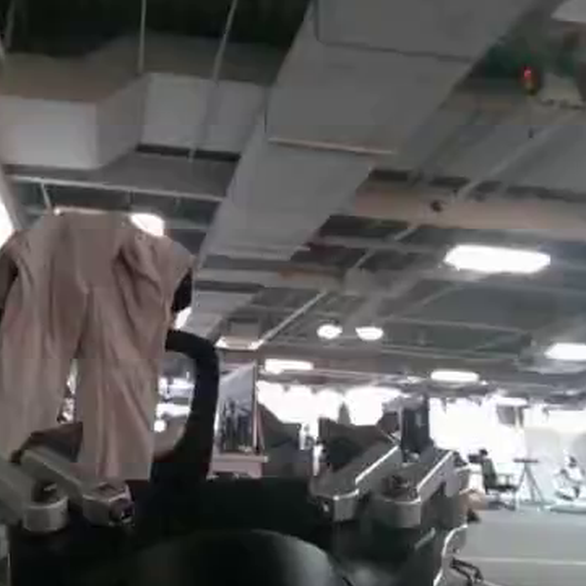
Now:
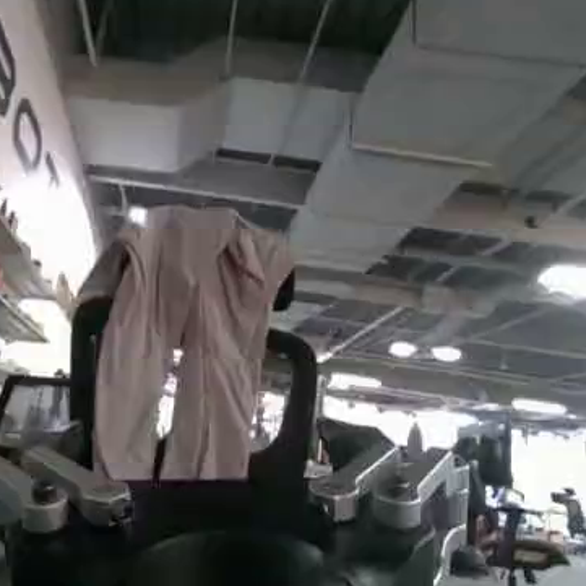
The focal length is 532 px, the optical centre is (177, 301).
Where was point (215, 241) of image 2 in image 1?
[107, 247]
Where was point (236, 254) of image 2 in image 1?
[130, 259]
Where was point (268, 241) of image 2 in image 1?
[164, 244]
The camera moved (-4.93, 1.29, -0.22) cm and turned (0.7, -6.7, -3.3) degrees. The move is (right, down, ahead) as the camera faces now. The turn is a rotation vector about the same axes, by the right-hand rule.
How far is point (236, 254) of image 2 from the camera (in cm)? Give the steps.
Same point in image 1: (130, 259)
Lens distortion: small
With the camera's turn undone = (130, 259) rotated by (-0.7, 6.7, 3.3) degrees = (195, 265)
Shift in x = 195 − 236 = -41 px
Pixels from centre = 195 − 177 = 18 px
Depth = (focal length × move right − pixels from centre × move ahead) / shift = (532 × (-4.93) − 18 × (-0.22)) / (-41) = (-2622.76 − (-3.96)) / (-41) = -2618.8 / (-41) = 63.9 cm
